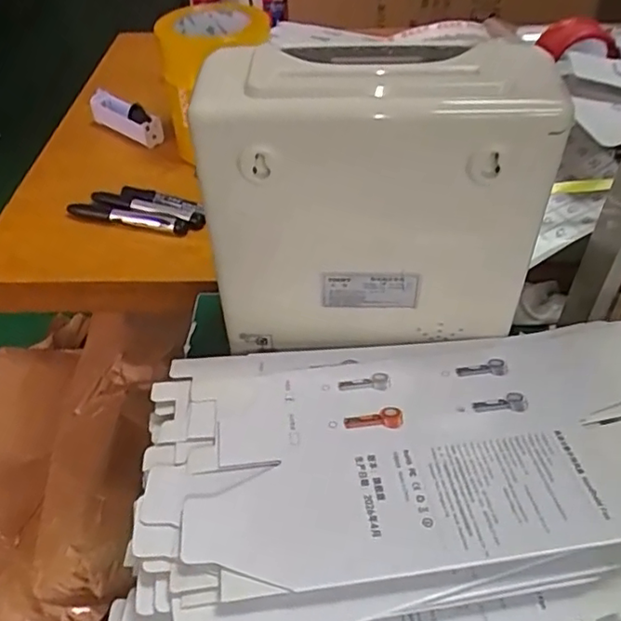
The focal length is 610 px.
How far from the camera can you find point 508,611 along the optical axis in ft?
0.945

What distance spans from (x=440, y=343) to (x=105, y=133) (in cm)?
52.9

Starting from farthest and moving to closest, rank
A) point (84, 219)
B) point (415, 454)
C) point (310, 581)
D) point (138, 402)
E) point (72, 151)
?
1. point (138, 402)
2. point (72, 151)
3. point (84, 219)
4. point (415, 454)
5. point (310, 581)

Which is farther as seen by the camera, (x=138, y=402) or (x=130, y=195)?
(x=138, y=402)

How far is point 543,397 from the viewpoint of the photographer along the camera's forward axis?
338mm

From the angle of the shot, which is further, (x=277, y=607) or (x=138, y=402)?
(x=138, y=402)

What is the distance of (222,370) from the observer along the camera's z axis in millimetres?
379

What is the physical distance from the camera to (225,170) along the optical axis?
0.311m

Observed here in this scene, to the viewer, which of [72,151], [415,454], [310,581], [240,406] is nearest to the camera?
[310,581]

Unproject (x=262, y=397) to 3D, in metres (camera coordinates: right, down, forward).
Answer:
(-0.028, 0.051, 0.354)

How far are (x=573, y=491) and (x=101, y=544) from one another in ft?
2.161

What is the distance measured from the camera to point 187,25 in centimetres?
64.3

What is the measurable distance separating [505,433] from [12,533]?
0.962m

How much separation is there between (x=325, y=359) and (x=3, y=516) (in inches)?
35.31

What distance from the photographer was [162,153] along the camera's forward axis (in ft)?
2.293

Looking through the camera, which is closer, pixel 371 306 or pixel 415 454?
pixel 415 454

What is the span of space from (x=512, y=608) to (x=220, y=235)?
0.245 meters

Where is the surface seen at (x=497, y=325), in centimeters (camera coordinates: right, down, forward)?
(11.9, 1.0, 38.3)

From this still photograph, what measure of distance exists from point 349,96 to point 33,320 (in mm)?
1673

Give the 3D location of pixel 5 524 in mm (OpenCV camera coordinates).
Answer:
(-513, 360, 1017)

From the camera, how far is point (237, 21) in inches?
25.27

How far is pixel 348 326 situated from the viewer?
0.388 m

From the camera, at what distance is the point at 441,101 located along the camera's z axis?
28.4 cm
